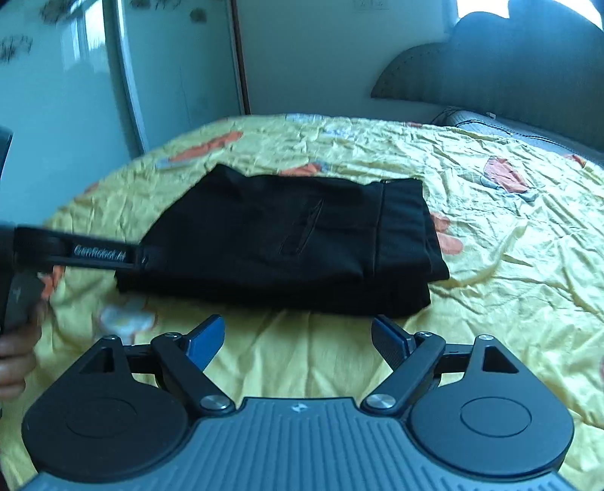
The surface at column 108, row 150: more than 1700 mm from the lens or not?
No
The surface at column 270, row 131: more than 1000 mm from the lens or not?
No
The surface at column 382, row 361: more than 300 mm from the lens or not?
No
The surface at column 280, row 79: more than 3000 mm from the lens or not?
No
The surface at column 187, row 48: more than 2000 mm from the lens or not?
No
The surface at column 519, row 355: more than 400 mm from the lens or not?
No
